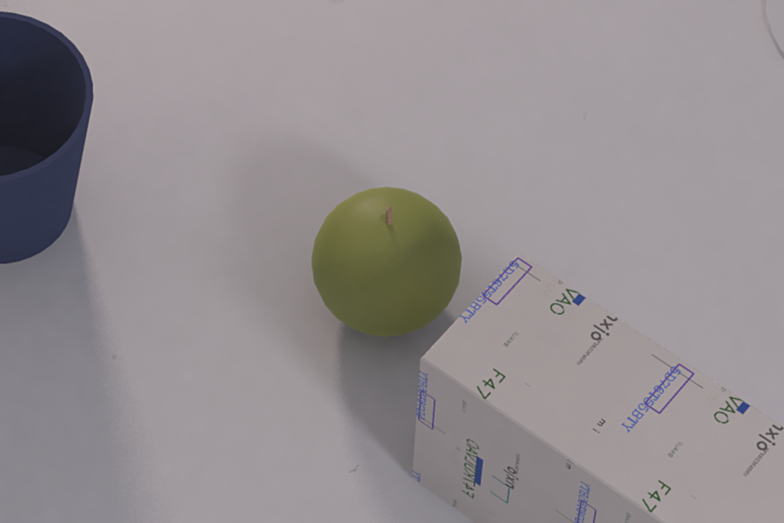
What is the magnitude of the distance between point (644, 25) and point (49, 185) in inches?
11.87

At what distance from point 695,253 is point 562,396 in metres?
0.177

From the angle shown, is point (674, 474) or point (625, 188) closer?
point (674, 474)

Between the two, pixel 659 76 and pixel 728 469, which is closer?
pixel 728 469

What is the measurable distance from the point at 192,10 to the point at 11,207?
6.81 inches

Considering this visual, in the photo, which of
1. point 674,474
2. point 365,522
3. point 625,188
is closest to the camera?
point 674,474

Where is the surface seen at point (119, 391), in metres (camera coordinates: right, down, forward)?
(-0.115, 0.055, 1.237)

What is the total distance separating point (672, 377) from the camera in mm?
1137

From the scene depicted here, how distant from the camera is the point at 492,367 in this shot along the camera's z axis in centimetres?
113.7

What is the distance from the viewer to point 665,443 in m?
1.120

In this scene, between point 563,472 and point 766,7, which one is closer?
point 563,472

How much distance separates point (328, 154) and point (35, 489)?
210 millimetres

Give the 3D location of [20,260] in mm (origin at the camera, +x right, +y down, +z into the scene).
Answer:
(-161, -1, 1272)

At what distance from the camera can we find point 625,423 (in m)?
1.125

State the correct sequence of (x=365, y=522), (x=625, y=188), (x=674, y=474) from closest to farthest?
(x=674, y=474)
(x=365, y=522)
(x=625, y=188)

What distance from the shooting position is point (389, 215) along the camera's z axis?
121.1cm

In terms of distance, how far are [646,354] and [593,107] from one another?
0.213 metres

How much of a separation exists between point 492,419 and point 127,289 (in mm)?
207

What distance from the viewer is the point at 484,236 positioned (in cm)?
128.6

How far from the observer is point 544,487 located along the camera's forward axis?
114.5cm

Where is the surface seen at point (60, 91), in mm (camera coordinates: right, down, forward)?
(-142, -73, 1260)

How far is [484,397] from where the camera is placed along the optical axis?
1.129m

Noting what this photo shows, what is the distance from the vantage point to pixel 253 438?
4.023 feet
